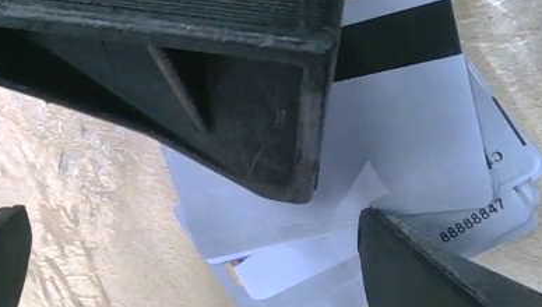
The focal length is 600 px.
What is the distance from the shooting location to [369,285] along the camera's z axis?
144 millimetres

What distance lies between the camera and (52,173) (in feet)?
0.742

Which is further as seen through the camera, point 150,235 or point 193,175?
point 150,235

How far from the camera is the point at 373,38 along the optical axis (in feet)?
0.476

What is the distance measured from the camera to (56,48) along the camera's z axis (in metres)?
0.104

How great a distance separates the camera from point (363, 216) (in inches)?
5.93

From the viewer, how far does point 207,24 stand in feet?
0.238

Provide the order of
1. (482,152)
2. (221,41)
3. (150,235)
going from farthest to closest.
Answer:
(150,235) > (482,152) > (221,41)

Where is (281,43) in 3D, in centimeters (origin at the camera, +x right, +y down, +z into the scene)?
(0.1, -1.3, 7.2)

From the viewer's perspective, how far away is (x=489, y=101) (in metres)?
0.149

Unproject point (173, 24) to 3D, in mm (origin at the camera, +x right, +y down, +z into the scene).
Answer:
(-12, -16, 73)

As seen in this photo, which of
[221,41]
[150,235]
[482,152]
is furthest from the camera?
[150,235]

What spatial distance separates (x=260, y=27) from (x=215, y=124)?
0.042m

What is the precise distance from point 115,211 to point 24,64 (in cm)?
12.1

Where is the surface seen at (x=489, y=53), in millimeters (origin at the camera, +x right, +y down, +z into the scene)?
(54, -25, 151)

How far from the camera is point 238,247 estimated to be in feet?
0.564

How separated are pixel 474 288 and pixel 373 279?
0.147 feet

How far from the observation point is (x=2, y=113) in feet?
0.762

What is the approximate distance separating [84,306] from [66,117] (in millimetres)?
75

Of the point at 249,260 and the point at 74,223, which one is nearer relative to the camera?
the point at 249,260

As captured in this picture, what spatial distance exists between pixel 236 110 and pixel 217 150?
15 millimetres

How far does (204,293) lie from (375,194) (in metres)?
0.080

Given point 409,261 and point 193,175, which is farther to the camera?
point 193,175
